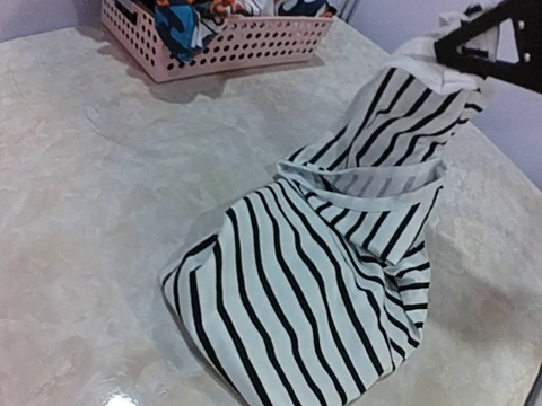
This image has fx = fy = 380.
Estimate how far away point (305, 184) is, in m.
0.368
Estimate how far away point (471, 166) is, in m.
0.540
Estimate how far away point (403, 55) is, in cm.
24.6
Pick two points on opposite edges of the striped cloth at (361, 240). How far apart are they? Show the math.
True span ≈ 19.4 cm
Edge pixels: (288, 159), (426, 312)
Apparent span = √((426 - 288)² + (312 - 159)²) = 206 px
